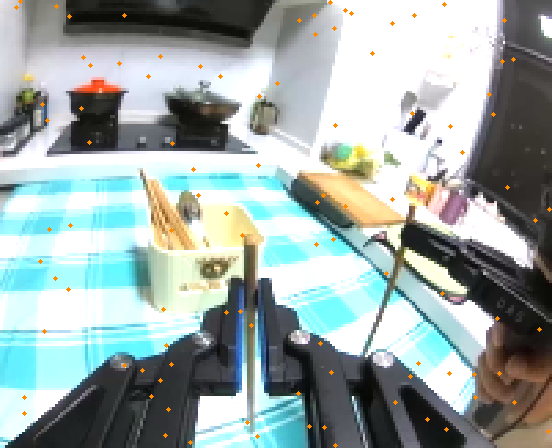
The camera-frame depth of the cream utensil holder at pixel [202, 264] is 33cm.
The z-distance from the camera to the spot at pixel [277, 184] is 92cm.
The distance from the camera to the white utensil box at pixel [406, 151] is 92cm.
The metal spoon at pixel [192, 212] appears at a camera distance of 40cm.
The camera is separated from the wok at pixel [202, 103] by 84cm.
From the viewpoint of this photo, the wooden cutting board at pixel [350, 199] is 74cm away.
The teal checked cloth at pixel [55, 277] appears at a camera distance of 33cm.
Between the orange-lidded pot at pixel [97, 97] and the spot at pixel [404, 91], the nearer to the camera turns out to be the orange-lidded pot at pixel [97, 97].
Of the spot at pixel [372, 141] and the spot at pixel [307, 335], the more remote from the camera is the spot at pixel [372, 141].
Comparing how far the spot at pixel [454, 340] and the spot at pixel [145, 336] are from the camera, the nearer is the spot at pixel [145, 336].
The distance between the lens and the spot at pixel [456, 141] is 86cm.
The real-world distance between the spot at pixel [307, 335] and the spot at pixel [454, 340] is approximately 52cm.
